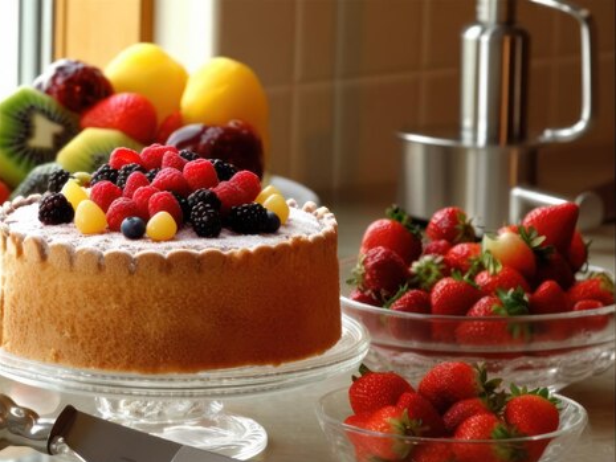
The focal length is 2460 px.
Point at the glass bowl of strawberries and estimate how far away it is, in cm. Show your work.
Position in the image: (449, 440)
Opposite edges: (322, 426), (568, 450)
Size in the image = sqrt((568 - 322)**2 + (450 - 426)**2) = 247 px
Physical size ~ 14.3 cm
Distance from the camera = focal length * physical size / size in the image = 2460 * 14.3 / 247 = 142.4 cm
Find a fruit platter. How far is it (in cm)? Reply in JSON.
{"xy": [57, 162], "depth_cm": 194.1}
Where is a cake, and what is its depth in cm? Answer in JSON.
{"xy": [163, 293], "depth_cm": 146.7}
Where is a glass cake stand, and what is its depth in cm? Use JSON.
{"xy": [180, 391], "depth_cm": 146.0}
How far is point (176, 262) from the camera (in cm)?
146.5
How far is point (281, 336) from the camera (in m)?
1.494
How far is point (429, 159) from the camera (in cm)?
220.2
